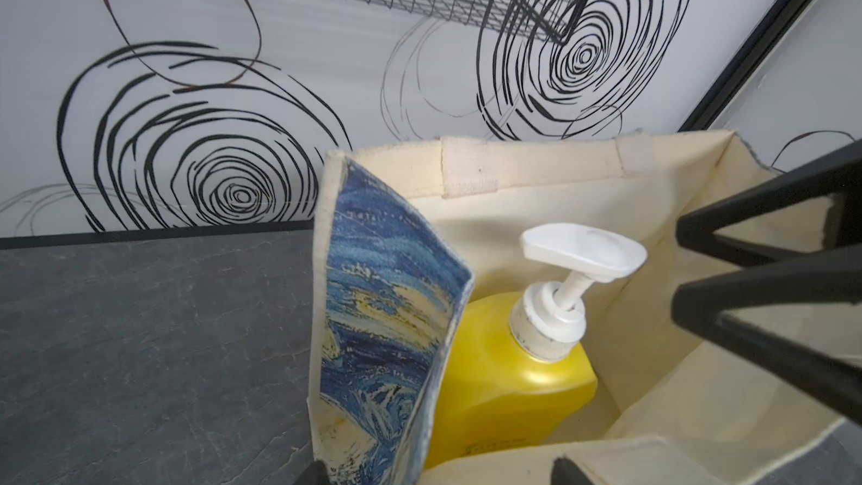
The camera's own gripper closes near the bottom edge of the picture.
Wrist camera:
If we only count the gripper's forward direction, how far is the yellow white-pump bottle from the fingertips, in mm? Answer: 79 millimeters
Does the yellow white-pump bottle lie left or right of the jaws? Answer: right
